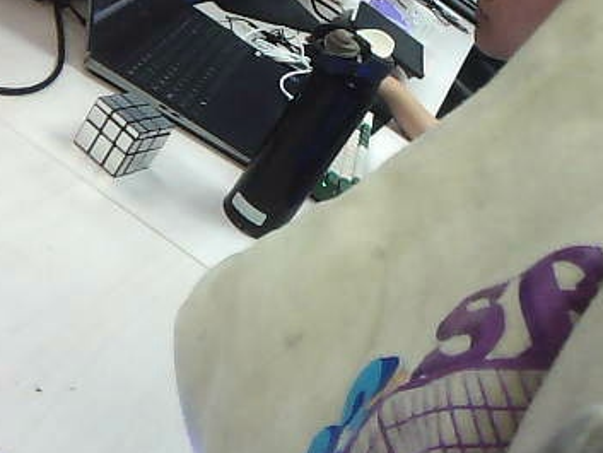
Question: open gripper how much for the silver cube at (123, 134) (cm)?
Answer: 7.7cm

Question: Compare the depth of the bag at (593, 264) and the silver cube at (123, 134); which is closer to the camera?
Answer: the bag

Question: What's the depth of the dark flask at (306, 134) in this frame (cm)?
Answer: 79.8cm

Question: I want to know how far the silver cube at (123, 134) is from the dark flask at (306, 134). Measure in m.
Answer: 0.180m

